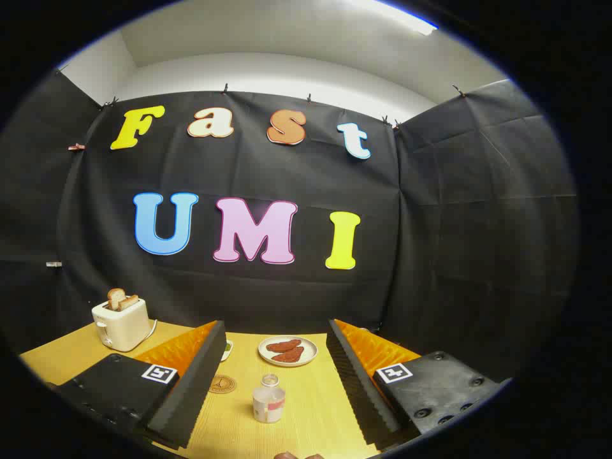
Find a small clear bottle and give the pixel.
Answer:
[269,399]

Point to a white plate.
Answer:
[288, 350]

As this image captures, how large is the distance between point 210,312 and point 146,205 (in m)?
0.602

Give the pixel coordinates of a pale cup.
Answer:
(227, 349)

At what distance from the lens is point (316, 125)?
951 millimetres

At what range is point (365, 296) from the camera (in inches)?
36.37

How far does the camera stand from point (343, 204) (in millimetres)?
937

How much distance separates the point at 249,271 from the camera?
0.802m

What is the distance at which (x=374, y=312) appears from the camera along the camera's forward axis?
3.052 ft

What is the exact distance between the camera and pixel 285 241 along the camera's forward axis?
2.793ft

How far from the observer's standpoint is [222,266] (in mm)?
776

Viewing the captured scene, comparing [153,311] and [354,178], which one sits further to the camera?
[354,178]

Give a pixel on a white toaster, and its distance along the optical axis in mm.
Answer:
(121,324), 354 mm

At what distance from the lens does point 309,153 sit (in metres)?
0.922

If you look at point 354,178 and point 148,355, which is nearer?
point 148,355

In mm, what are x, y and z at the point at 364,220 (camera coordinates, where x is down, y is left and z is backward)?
(-51, -275, -956)

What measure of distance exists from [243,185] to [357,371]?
85.9cm

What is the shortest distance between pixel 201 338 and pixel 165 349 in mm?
28

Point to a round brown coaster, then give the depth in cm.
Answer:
[222,384], 33.8 cm

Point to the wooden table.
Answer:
(313,408)

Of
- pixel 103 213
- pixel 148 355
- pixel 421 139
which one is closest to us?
pixel 148 355

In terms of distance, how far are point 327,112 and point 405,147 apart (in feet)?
1.585

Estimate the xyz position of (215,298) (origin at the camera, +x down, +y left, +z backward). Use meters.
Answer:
(0.323, 0.364, -0.755)
